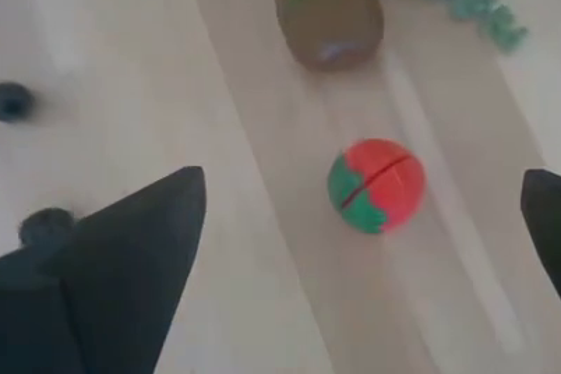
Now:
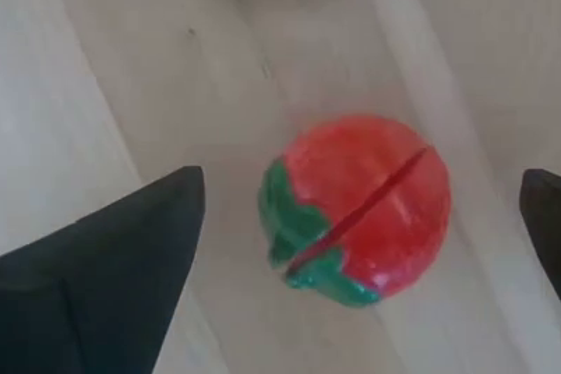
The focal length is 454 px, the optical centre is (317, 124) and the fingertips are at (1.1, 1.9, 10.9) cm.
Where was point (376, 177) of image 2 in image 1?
[384, 160]
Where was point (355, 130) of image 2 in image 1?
[374, 143]
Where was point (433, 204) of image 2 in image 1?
[413, 179]
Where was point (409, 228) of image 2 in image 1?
[401, 186]
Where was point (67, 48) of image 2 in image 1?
[226, 105]
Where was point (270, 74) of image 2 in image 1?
[332, 122]
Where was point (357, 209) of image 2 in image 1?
[375, 173]
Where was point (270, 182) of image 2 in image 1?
[333, 165]
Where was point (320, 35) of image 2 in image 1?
[359, 103]
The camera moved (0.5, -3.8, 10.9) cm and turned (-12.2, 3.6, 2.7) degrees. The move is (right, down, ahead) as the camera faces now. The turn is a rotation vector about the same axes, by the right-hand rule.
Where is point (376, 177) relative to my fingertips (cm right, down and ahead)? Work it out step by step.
Same point in image 1: (384, 160)
Lens distortion: small
Without the rotation = (384, 160) rotated by (12.2, -3.6, -2.7) degrees = (355, 60)
Shift in y = 60 - 177 = -117 px
Pixels from centre = 60 - 124 = -64 px
Depth = (focal length * move down - pixels from centre * move ahead) / shift = (454 * (-3.8) - (-64) * 10.9) / (-117) = (-1725.2 - (-697.6)) / (-117) = -1027.6 / (-117) = 8.8 cm
Right of the camera = (x - centre x) * depth / focal length = (376 - 317) * 8.8 / 454 = 1.1 cm
Down from the camera = (y - centre y) * depth / focal length = (177 - 124) * 8.8 / 454 = 1.0 cm
From the fingertips = (right, down, depth) - fingertips = (1.1, 1.0, 8.8) - (1.1, 1.9, 10.9) = (0.0, -0.9, -2.1) cm
Between the fingers? maybe
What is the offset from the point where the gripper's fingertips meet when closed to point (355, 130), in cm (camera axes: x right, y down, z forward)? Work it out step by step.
Same point in image 1: (374, 143)
Lens distortion: small
Without the rotation = (374, 143) rotated by (12.2, -3.6, -2.7) degrees = (344, 44)
Shift in y = 44 - 130 = -86 px
Pixels from centre = 44 - 124 = -80 px
Depth = (focal length * move down - pixels from centre * move ahead) / shift = (454 * (-3.8) - (-80) * 10.9) / (-86) = (-1725.2 - (-872)) / (-86) = -853.2 / (-86) = 9.9 cm
Right of the camera = (x - centre x) * depth / focal length = (355 - 317) * 9.9 / 454 = 0.8 cm
Down from the camera = (y - centre y) * depth / focal length = (130 - 124) * 9.9 / 454 = 0.1 cm
From the fingertips = (right, down, depth) - fingertips = (0.8, 0.1, 9.9) - (1.1, 1.9, 10.9) = (-0.3, -1.8, -1.0) cm
Between the fingers? no
